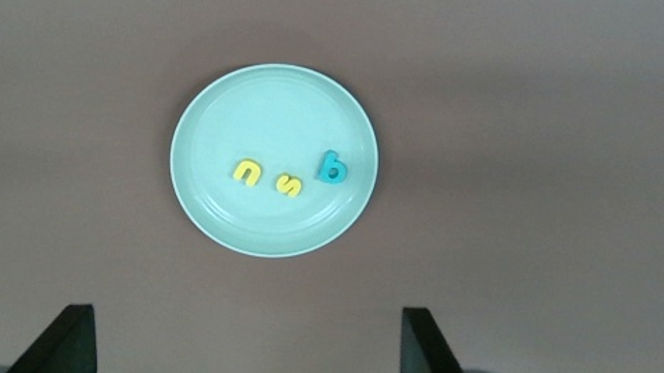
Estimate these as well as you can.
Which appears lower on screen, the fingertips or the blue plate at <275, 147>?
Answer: the fingertips
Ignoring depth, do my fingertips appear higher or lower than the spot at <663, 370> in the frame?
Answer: higher
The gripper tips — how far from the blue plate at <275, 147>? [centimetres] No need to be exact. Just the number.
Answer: 36
